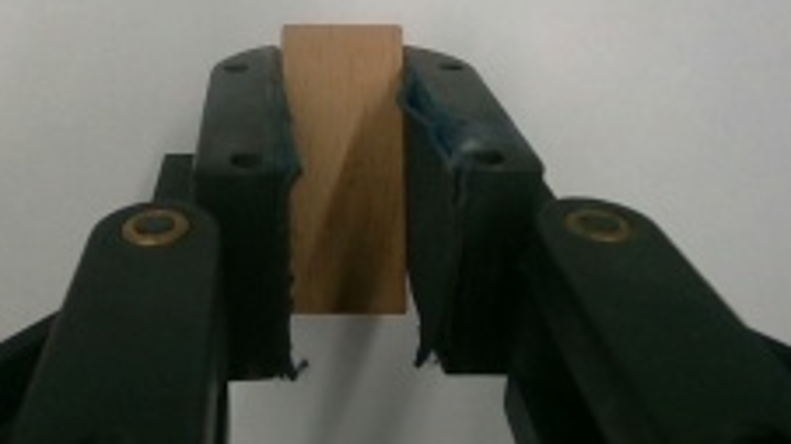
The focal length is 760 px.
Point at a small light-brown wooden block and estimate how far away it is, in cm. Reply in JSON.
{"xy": [341, 57], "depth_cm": 10.1}
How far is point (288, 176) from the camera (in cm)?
8.0
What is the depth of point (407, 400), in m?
0.110
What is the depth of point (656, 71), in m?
0.115
